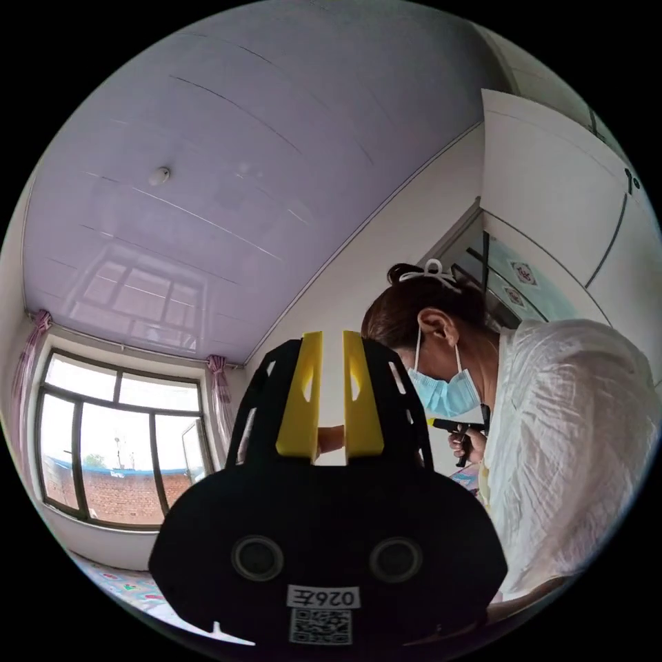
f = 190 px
> Estimate the camera's range to the point at (x=205, y=206).
a) 119 centimeters
b) 477 centimeters
c) 238 centimeters
a
> Does the point at (x=194, y=212) appear closer to the camera than the point at (x=243, y=263) in this picture?
a) Yes
b) No
a
> Which is closer to where the photo was taken from, the point at (x=198, y=454) or the point at (x=189, y=293)?
a) the point at (x=198, y=454)
b) the point at (x=189, y=293)
b
> How far off is the point at (x=351, y=314) from whoever took this picture?
a) 203 centimeters
b) 132 centimeters
c) 312 centimeters
a
> What's the range from the camera to the point at (x=212, y=411)?
a) 53 centimeters
b) 111 centimeters
c) 232 centimeters
d) 25 centimeters
c
